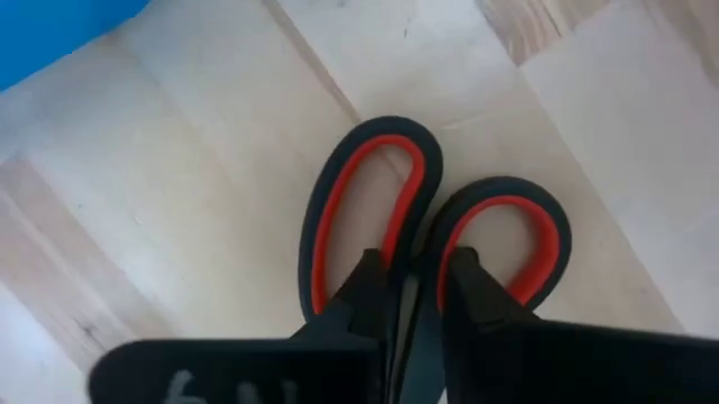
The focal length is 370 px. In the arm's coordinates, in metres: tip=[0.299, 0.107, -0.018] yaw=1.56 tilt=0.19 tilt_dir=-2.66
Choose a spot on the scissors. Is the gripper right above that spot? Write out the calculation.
Scissors: at (371, 192)
Going straight down, the gripper lands at: (397, 266)
Gap right in the image: about -0.007 m
Gap up in the image: about 0.024 m
Image right, in the arm's axes = (cos(yaw), sin(yaw)) = (cos(1.56), sin(1.56)) = (0.011, 1.000)
Image up, in the arm's axes = (-sin(yaw), cos(yaw)) = (-1.000, 0.011)
Move = gap right * image right + gap up * image up = -0.007 * (0.011, 1.000) + 0.024 * (-1.000, 0.011) = (-0.024, -0.007) m
Goal = tip + move = (0.299, 0.107) + (-0.024, -0.007) = (0.275, 0.100) m
Length of the move = sqrt((-0.024)^2 + (-0.007)^2) = 0.025 m
Lined up (within 0.02 m)? 0.025 >= 0.02, so no
